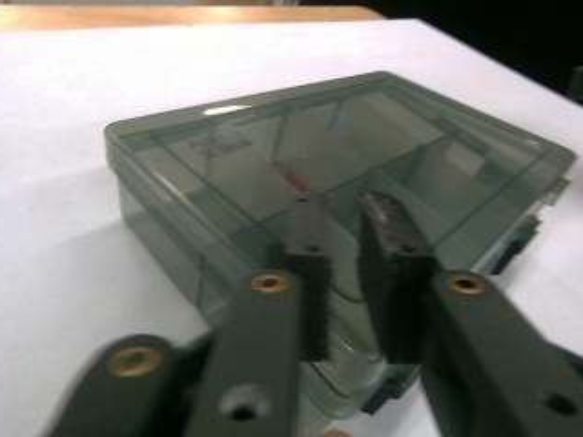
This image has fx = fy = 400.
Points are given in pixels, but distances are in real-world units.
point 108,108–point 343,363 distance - 22.3 cm
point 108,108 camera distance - 24.6 cm
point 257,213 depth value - 15.1 cm
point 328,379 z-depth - 9.3 cm
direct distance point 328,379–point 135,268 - 10.7 cm
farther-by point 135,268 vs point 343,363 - 7.6 cm
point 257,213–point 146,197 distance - 4.1 cm
